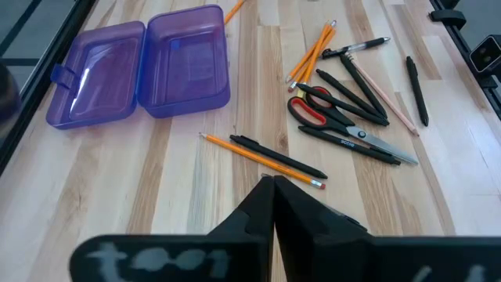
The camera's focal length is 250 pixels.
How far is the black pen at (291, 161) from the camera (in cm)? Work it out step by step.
True span ≈ 14.5 cm
Edge pixels: (230, 135), (327, 177)
Span in pixels = √((327 − 230)² + (177 − 135)²) = 106 px
Distance = focal length × true span / span in pixels = 250 × 14.5 / 106 = 34.2 cm
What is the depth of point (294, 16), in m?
0.508
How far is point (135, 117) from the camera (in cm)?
39.1
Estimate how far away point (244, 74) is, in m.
0.433
